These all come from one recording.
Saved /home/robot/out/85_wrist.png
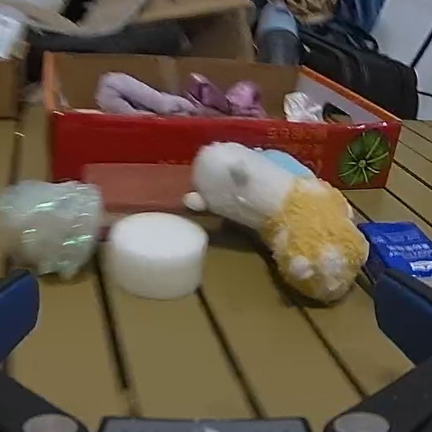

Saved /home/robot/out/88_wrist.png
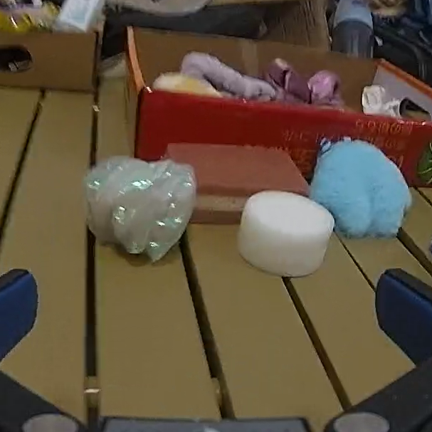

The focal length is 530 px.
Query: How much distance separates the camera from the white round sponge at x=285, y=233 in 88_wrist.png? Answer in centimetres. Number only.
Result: 31.6
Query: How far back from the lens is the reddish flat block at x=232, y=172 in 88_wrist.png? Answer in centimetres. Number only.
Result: 38.1
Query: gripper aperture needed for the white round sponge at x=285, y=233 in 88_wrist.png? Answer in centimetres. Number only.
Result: 5.8
